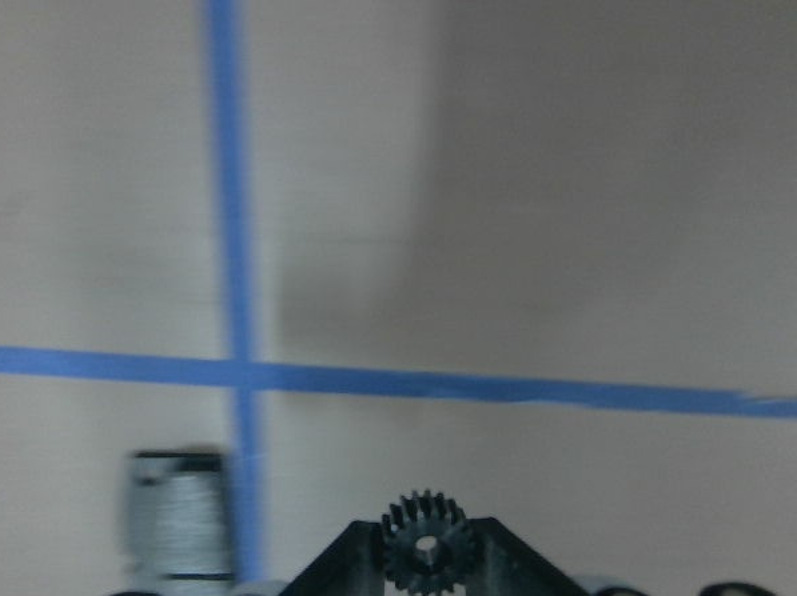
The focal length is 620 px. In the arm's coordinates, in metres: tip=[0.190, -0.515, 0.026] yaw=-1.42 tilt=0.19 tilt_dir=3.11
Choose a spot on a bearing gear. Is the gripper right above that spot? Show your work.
Bearing gear: at (430, 543)
Going straight down, the gripper lands at: (416, 461)
Gap right in the picture ~ 0.001 m
Gap up in the picture ~ 0.019 m (measured in the arm's xy plane; from this camera angle, the point appears below the landing spot)
Picture right, in the arm's axes = (cos(yaw), sin(yaw)) = (cos(-1.42), sin(-1.42)) = (0.150, -0.989)
Picture up, in the arm's axes = (-sin(yaw), cos(yaw)) = (0.989, 0.150)
Move = gap right * picture right + gap up * picture up = 0.001 * (0.150, -0.989) + 0.019 * (0.989, 0.150) = (0.019, 0.002) m
Target = tip + move = (0.190, -0.515) + (0.019, 0.002) = (0.209, -0.513) m
Distance to move = sqrt(0.019**2 + 0.002**2) = 0.019 m
Lined up (within 0.02 m)? 0.019 < 0.02, so yes
